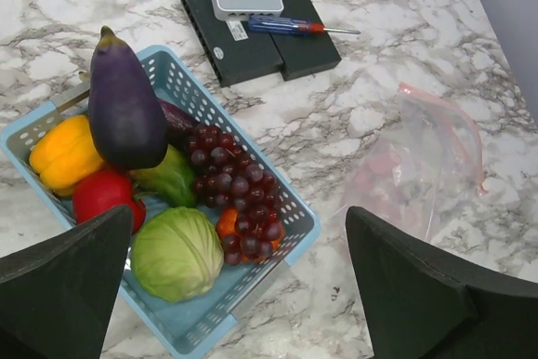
The side of the gripper that the green cabbage @ (176, 254) is on is the left.
The dark eggplant @ (126, 117) sits 24 cm from the gripper's fingertips.
Along the tool axis, the green cabbage @ (176, 254) sits beyond the tool tip by 9 cm.
